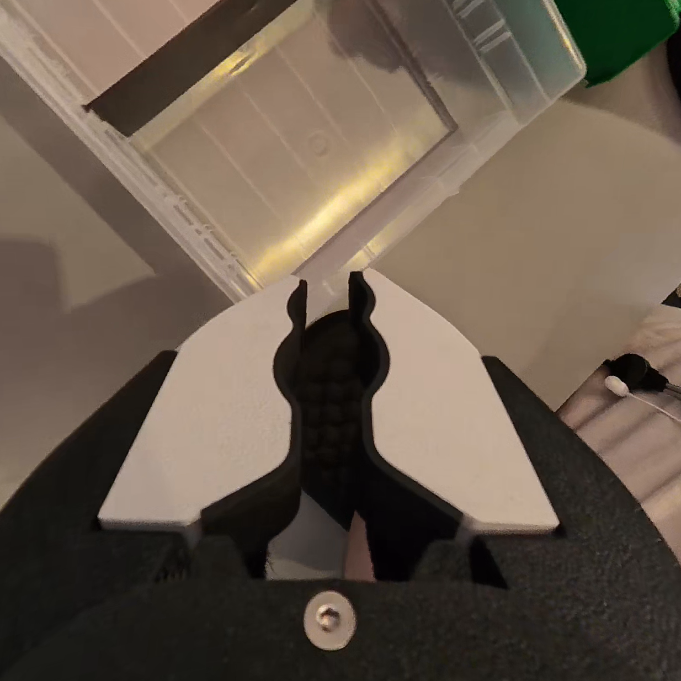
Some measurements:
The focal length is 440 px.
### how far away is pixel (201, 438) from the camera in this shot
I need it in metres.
approximately 0.076 m

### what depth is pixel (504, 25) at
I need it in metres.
approximately 0.233 m

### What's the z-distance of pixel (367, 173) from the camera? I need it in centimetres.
approximately 30.3 cm

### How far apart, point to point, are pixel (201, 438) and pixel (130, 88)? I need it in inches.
approximately 7.8 in

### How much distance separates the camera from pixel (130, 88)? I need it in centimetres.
approximately 19.9 cm

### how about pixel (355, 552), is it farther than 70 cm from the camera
no

